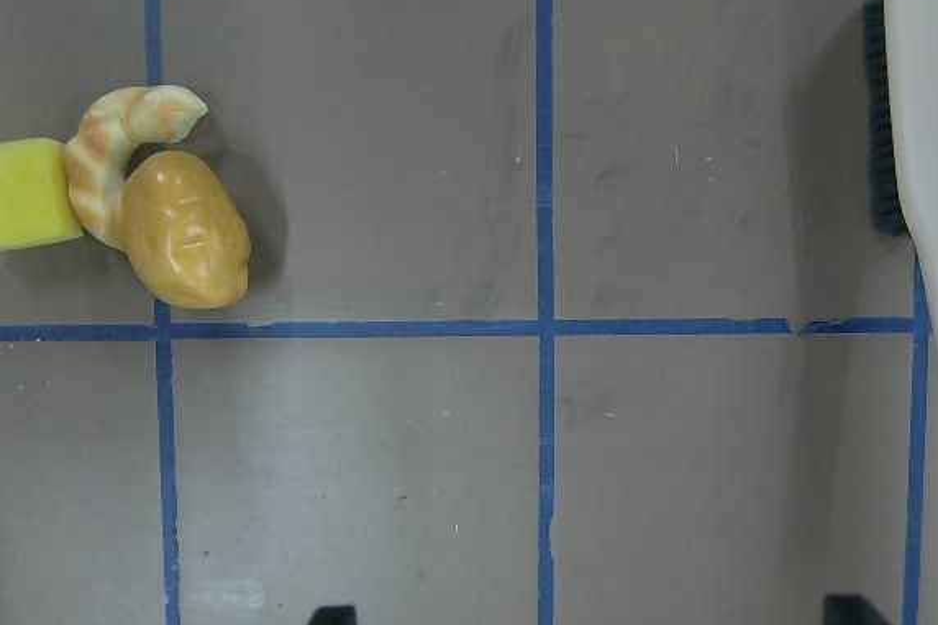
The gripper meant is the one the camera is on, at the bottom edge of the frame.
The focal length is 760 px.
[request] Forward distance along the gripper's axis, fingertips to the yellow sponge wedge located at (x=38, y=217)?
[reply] Approximately 30.1 cm.
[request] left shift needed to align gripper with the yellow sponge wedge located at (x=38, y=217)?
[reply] Yep.
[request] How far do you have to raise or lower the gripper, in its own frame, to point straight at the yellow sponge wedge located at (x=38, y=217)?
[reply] Up: 10.2 cm.
